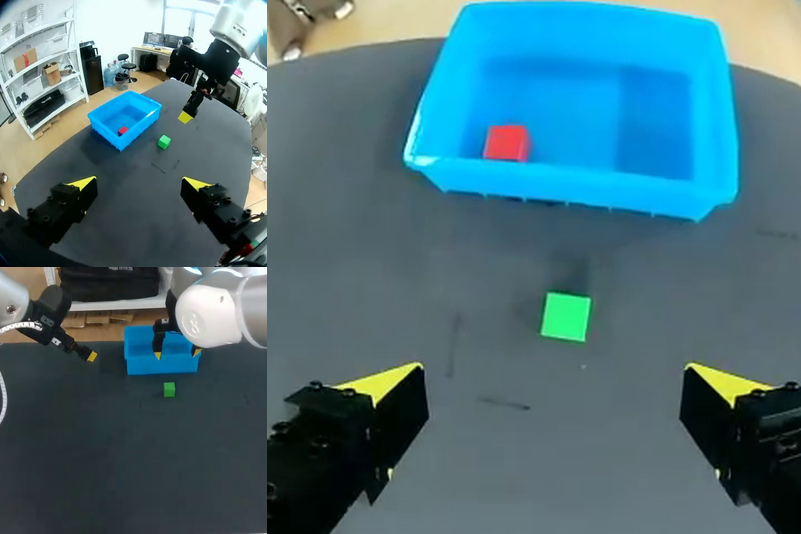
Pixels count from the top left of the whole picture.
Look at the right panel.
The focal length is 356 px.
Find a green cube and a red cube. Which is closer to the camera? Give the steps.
Green cube: pixel (566, 317), depth ≈ 23.8 cm
Red cube: pixel (509, 144), depth ≈ 26.3 cm
Depths: 23.8 < 26.3
Closer: green cube
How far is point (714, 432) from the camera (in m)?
0.085
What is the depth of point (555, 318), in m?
0.238
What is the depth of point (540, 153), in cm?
29.2
